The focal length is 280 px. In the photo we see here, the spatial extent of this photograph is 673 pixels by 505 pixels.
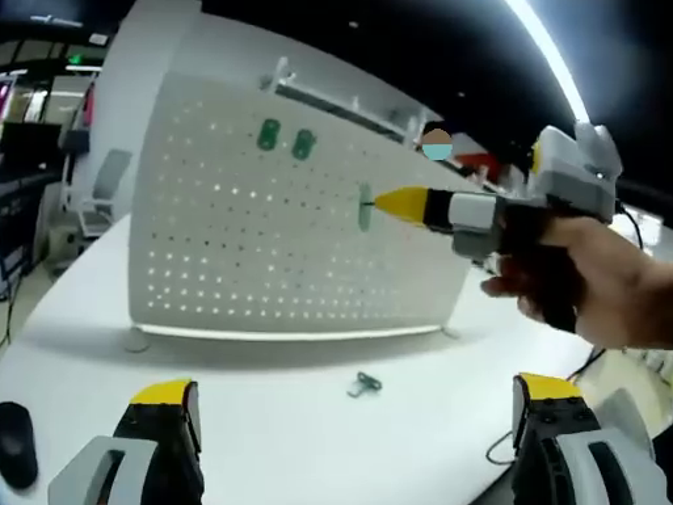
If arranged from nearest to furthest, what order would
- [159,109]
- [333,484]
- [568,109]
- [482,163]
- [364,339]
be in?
[333,484] < [159,109] < [364,339] < [568,109] < [482,163]

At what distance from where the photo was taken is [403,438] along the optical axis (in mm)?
290

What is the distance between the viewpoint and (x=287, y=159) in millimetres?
373

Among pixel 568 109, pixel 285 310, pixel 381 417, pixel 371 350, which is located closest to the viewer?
pixel 381 417

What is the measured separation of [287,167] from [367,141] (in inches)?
5.44

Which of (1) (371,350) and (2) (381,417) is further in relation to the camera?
(1) (371,350)

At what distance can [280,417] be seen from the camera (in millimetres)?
288

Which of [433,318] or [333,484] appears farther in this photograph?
[433,318]

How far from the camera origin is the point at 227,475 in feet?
0.609

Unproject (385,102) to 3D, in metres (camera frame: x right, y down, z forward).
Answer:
(0.570, -1.827, 3.023)

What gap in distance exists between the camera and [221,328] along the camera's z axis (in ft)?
1.331

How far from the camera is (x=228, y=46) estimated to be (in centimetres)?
208.9

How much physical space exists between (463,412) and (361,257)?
1.042 ft

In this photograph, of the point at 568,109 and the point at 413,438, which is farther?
the point at 568,109

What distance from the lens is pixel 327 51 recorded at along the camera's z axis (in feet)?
8.305

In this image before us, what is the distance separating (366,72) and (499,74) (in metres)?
1.563

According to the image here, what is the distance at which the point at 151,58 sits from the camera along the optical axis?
5.568 feet

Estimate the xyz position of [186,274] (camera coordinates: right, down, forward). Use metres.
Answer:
(-0.214, 0.032, 0.357)

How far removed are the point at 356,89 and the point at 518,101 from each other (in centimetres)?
205.4

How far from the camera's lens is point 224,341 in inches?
15.96

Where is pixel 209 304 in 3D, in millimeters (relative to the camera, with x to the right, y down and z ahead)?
(-193, 79, 385)

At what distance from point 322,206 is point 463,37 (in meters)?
2.831

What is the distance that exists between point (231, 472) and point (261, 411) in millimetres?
102
